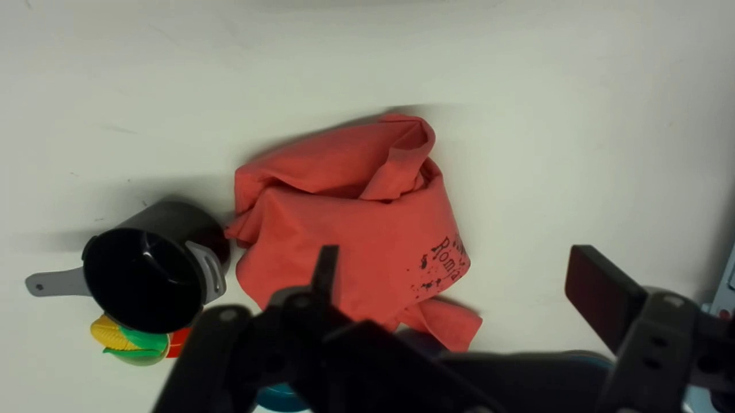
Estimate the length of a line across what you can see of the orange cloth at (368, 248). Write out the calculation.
Real span ≈ 21.6 cm
Endpoints: (240, 284), (456, 224)
Apparent span = √((456 − 240)² + (284 − 224)²) = 224 px
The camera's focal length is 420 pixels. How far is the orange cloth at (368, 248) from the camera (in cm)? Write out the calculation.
Distance from the camera = focal length × real span / apparent span = 420 × 21.6 / 224 = 40.5 cm
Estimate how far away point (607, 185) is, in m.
0.421
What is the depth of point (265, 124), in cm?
41.2
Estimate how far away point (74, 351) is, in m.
0.534
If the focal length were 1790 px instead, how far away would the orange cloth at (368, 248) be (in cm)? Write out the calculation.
Distance from the camera = focal length × real span / apparent span = 1790 × 21.6 / 224 = 172.6 cm
